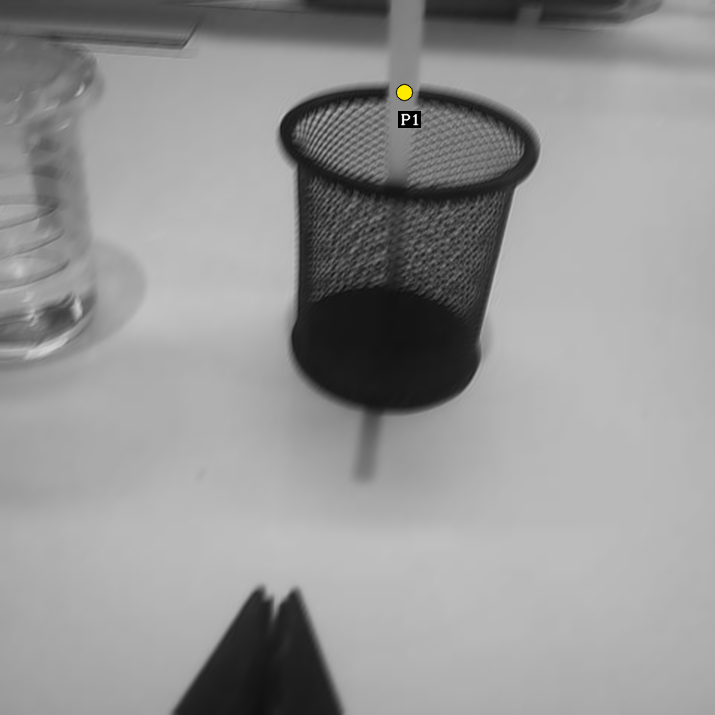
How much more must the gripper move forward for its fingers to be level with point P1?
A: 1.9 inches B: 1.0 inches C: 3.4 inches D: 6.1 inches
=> D
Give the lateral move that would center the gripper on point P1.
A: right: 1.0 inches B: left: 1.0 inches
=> A
